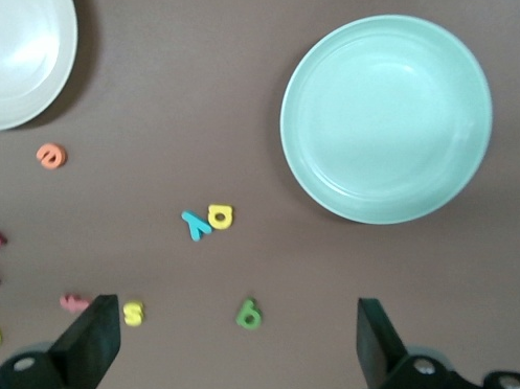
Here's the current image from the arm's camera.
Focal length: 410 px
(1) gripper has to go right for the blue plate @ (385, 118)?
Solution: Yes
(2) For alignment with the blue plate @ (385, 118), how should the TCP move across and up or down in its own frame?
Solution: Right by 5.1 in; up by 2.8 in
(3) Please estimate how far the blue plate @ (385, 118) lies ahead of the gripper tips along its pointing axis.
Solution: 9.8 in
